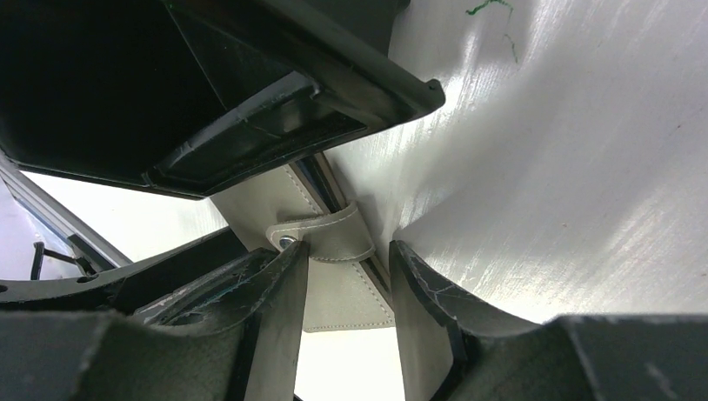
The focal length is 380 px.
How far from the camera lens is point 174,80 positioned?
149 millimetres

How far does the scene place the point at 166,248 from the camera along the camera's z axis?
0.31 meters

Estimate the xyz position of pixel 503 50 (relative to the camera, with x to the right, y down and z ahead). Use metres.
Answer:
(0.038, -0.038, 0.095)

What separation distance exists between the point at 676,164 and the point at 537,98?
0.03m

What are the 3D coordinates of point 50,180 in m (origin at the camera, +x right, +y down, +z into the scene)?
(-0.341, -0.022, 0.418)

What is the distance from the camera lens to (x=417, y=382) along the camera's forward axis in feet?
0.29

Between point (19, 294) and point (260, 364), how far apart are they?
15.7 cm

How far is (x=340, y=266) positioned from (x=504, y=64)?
9.8 centimetres

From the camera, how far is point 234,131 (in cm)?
10.2

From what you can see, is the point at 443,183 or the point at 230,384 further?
the point at 443,183

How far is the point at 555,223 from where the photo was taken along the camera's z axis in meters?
0.11

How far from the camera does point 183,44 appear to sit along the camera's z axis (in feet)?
0.51

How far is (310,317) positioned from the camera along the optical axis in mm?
190

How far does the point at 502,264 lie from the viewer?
12.7 centimetres

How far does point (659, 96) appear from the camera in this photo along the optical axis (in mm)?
82

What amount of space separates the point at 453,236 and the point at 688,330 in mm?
100

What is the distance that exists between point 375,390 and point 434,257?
0.12 metres

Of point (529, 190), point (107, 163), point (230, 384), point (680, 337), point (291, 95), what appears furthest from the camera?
point (107, 163)

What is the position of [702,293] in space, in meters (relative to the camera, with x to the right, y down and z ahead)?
(0.090, 0.024, 0.096)

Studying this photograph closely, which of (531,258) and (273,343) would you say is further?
(531,258)

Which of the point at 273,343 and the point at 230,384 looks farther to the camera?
the point at 273,343

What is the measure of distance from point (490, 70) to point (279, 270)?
3.14 inches

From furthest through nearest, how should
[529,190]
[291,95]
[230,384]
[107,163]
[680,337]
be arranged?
[107,163] > [529,190] > [291,95] > [230,384] > [680,337]
